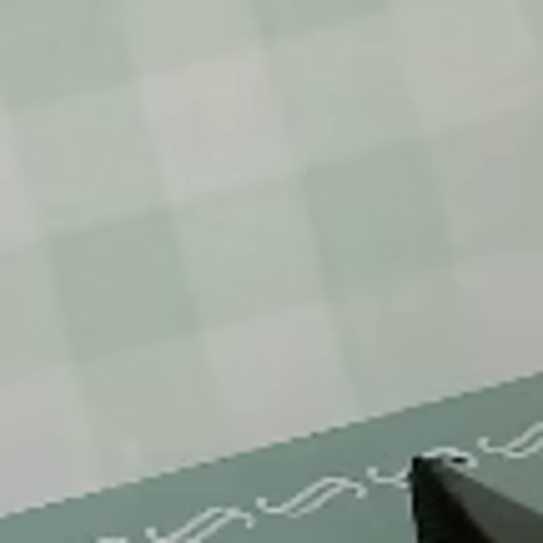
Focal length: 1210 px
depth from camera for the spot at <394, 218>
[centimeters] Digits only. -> 35.9
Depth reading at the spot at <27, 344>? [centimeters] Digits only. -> 35.2
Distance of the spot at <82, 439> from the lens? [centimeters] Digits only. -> 35.5
